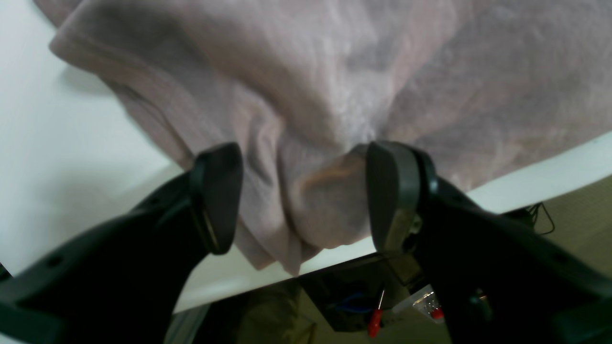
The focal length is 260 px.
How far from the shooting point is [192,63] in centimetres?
12.4

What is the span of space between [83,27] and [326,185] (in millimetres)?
131

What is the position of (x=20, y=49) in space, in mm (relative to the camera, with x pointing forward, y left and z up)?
(127, 146, 63)

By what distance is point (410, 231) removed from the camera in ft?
0.27

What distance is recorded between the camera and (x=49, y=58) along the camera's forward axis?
12.9cm

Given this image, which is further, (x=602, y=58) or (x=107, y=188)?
(x=107, y=188)

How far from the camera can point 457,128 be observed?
13.4 centimetres

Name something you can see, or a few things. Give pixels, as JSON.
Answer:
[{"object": "T-shirt", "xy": [334, 95]}]

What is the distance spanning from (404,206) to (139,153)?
0.502 ft

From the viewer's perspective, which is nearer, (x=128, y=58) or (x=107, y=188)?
(x=128, y=58)

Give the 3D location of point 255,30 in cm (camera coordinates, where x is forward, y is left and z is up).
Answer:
(10.7, 2.3, 6.0)

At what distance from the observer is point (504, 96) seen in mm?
127

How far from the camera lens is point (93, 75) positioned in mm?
133

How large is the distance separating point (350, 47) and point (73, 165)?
0.591 feet

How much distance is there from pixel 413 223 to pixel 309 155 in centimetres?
7.3

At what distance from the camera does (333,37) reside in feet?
0.37

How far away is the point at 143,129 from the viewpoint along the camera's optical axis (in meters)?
0.14
